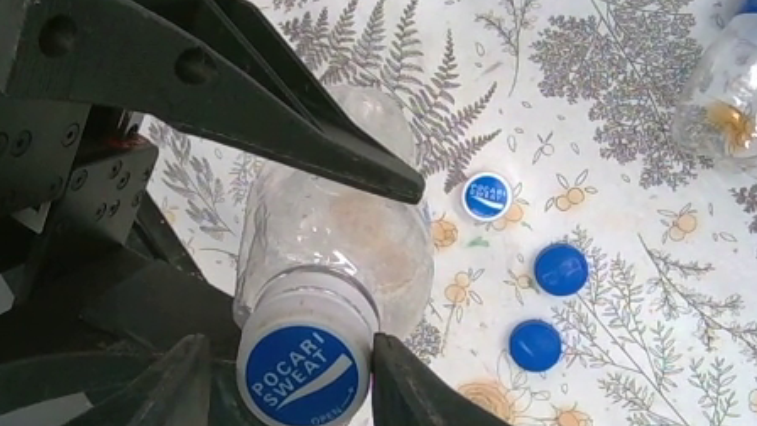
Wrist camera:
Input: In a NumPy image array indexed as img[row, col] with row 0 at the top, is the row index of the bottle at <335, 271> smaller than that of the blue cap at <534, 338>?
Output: yes
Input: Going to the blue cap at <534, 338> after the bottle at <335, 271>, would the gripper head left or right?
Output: right
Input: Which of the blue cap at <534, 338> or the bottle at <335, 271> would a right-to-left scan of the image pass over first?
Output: the blue cap
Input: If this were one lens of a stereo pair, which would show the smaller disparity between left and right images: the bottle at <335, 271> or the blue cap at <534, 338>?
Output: the blue cap
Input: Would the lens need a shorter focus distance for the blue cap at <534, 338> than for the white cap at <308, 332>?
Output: no
